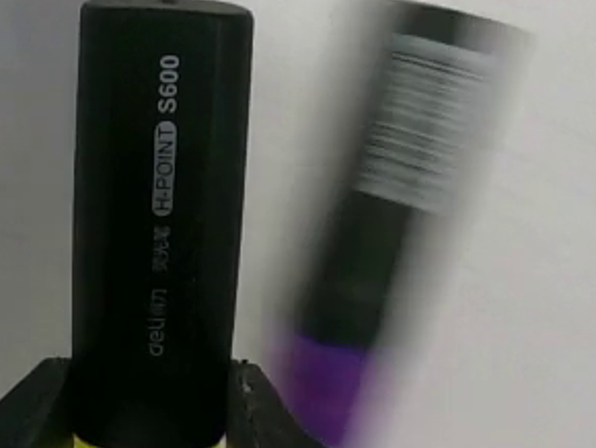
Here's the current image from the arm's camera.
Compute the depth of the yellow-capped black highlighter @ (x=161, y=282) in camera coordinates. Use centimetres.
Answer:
12.3
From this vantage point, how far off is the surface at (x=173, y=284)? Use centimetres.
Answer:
12.4
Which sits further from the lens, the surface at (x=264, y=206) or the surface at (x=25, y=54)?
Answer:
surface at (x=264, y=206)
